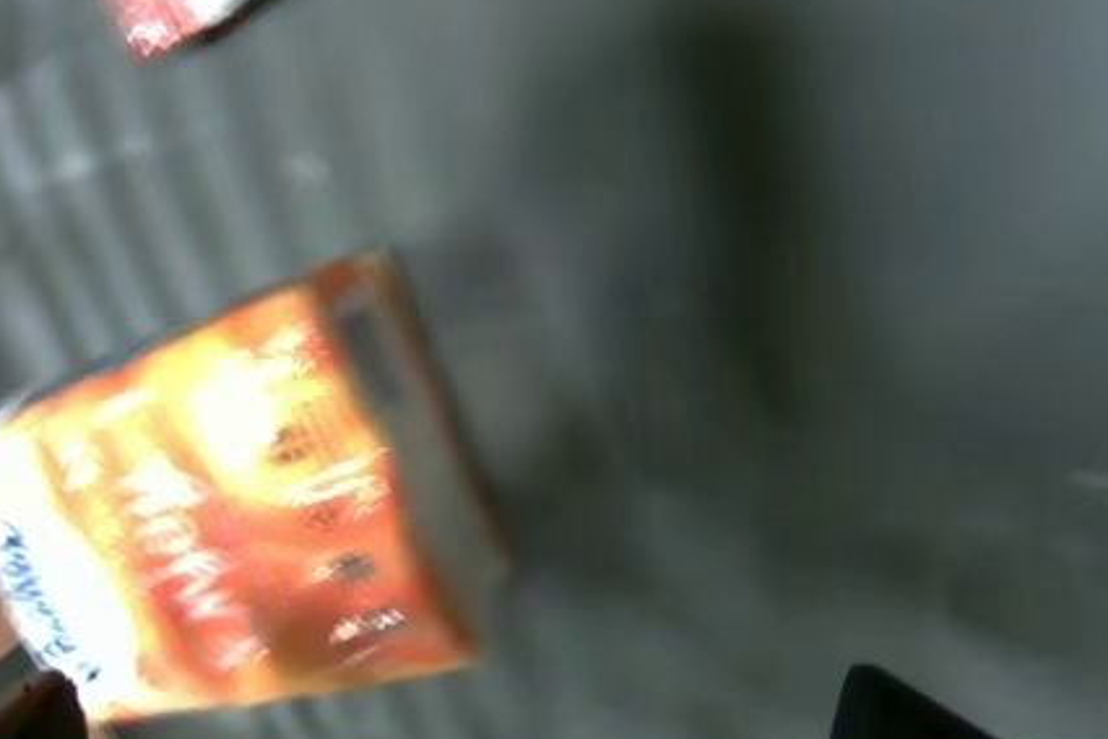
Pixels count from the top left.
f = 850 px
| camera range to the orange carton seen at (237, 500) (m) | 0.11 |
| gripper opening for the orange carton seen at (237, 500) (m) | 0.05 |
